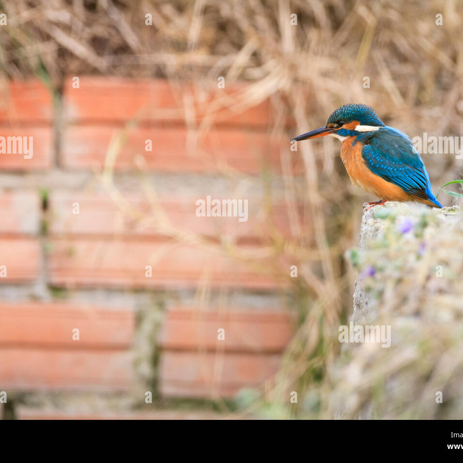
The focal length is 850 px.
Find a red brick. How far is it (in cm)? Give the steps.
Pixel: (172, 208)
Endpoints: (51, 214), (289, 222)
Size in pixels = √((289 - 51)² + (222 - 214)²) = 238 px
True size ≈ 26.3 cm
Distance = focal length · true size / size in pixels = 850 · 26.3 / 238 = 93.9 cm
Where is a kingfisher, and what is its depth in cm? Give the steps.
Pixel: (377, 155)
Endpoints: (330, 115), (442, 206)
Size in pixels = √((442 - 330)² + (206 - 115)²) = 144 px
True size ≈ 12.5 cm
Distance = focal length · true size / size in pixels = 850 · 12.5 / 144 = 73.8 cm
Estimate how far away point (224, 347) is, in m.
0.937
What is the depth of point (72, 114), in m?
0.928
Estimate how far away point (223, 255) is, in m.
0.925
